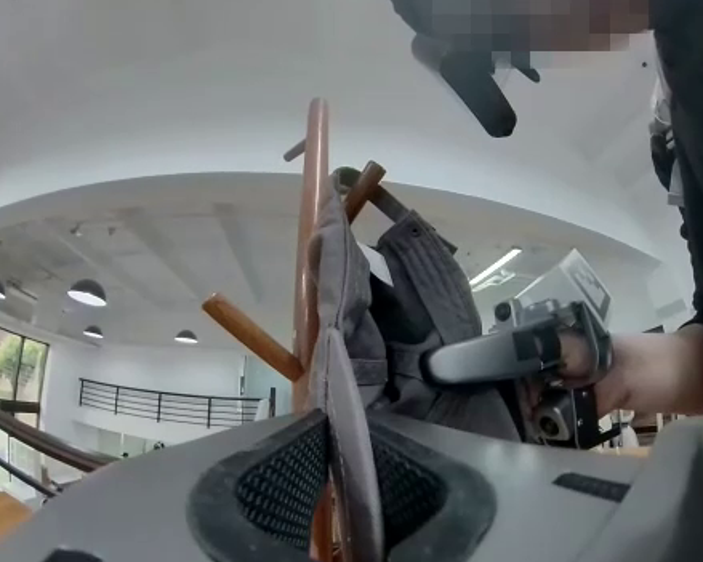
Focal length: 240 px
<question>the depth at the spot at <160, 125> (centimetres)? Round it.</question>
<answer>93 cm</answer>
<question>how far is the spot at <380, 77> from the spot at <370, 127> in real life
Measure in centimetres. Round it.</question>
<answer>47 cm</answer>
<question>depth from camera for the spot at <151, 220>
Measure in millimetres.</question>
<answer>2809 mm</answer>
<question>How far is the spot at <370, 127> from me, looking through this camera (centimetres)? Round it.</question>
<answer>112 cm</answer>
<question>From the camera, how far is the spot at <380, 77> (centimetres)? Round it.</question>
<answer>123 cm</answer>
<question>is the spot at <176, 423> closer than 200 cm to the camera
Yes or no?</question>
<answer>no</answer>
